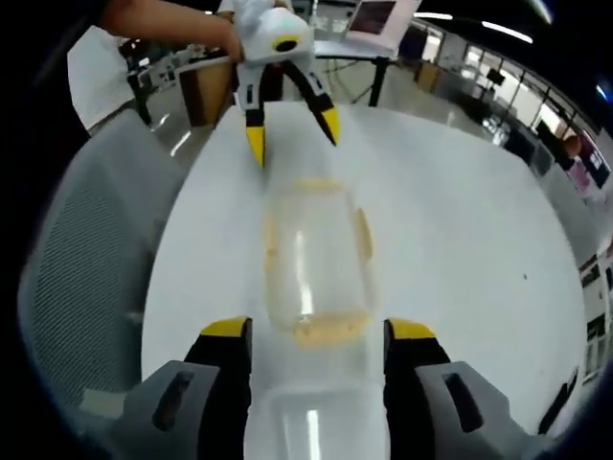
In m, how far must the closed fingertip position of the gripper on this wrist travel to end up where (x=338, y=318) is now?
0.06

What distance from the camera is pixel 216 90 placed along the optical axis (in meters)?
1.36

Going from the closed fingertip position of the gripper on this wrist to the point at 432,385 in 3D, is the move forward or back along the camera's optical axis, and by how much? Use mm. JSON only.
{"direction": "back", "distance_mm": 84}

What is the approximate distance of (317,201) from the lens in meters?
0.26

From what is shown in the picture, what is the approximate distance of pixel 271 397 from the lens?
13.7 cm

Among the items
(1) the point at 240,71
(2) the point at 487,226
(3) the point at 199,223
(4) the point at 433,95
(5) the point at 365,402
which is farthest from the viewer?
(4) the point at 433,95

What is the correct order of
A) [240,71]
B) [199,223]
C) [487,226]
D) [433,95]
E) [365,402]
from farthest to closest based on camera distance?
1. [433,95]
2. [487,226]
3. [199,223]
4. [240,71]
5. [365,402]

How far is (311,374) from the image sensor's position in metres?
0.15

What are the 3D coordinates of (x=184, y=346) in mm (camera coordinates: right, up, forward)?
(-132, -117, 152)

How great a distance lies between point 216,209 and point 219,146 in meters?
0.16

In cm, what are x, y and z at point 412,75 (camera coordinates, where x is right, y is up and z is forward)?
(251.4, 400.3, 358.6)

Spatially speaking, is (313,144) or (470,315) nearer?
(470,315)

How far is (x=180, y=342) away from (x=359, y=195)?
284 millimetres

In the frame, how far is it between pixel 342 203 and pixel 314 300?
0.13 m

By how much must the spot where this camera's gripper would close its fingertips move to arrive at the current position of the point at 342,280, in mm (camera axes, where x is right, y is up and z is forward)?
(18, 6, 76)

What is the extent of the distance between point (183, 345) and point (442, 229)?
1.146ft

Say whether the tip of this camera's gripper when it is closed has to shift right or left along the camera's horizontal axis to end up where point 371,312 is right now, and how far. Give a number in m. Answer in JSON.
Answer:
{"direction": "right", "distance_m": 0.045}

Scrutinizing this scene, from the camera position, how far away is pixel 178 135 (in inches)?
65.34

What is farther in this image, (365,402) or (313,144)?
(313,144)

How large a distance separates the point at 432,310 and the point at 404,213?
0.436 feet

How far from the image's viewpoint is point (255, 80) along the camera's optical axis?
0.586 ft

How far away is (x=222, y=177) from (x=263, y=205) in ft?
0.30

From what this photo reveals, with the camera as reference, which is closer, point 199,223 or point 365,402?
point 365,402

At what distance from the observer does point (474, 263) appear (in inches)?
8.65

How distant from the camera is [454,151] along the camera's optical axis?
0.38 m

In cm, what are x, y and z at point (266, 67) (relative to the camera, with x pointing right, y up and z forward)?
(-5.5, 19.3, 17.6)

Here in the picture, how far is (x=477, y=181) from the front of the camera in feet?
1.07
